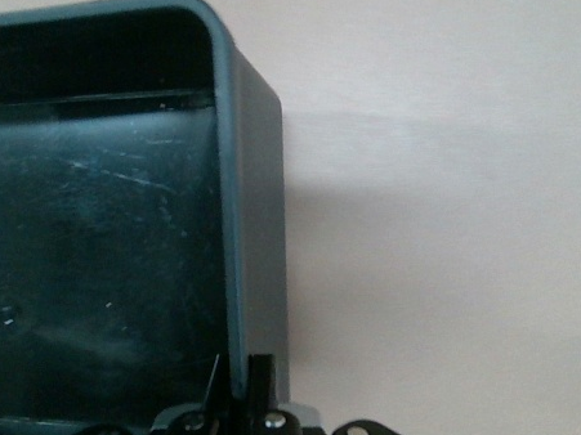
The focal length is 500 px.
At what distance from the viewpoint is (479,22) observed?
0.842 ft

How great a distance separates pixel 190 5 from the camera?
124 mm

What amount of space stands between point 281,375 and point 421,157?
137mm

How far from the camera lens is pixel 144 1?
0.124m

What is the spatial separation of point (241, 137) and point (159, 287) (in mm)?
129

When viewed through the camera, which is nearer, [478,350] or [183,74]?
[183,74]

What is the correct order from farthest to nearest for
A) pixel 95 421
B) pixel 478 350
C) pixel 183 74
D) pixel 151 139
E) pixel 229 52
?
pixel 478 350 > pixel 95 421 > pixel 151 139 > pixel 183 74 > pixel 229 52

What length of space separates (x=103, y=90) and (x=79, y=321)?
0.381 ft

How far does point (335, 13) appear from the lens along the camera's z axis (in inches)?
10.21

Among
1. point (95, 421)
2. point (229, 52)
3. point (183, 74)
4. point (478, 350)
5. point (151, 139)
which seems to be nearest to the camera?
point (229, 52)

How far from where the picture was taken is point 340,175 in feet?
0.884

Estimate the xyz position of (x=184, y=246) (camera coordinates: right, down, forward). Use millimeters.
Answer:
(-50, 14, 236)

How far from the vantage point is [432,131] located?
26.5 centimetres

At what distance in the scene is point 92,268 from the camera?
9.70 inches

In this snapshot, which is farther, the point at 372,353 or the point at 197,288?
the point at 372,353

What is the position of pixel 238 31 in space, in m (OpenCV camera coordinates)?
(-0.028, -0.100, 0.263)

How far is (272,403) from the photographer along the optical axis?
131mm

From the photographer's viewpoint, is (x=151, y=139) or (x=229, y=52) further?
(x=151, y=139)

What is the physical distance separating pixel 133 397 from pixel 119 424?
17 millimetres

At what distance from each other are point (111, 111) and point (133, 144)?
0.062ft

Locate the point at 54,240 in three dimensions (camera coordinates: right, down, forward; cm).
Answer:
(-11.9, 1.1, 24.8)

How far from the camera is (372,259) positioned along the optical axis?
0.899 ft

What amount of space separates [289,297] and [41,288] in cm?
13.0
